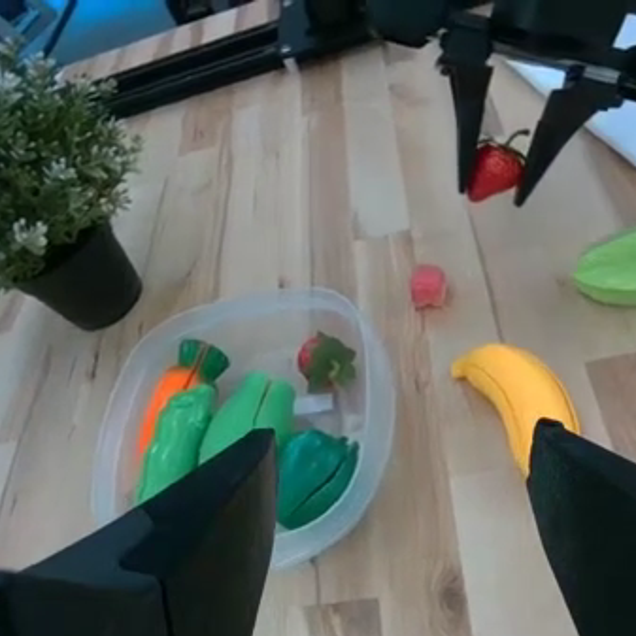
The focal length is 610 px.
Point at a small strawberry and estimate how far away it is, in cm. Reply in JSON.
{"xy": [325, 355], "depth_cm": 36.5}
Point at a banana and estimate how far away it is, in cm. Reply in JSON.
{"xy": [501, 368], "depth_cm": 33.3}
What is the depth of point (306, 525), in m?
0.308
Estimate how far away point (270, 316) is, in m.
0.394
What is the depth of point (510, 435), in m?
0.319
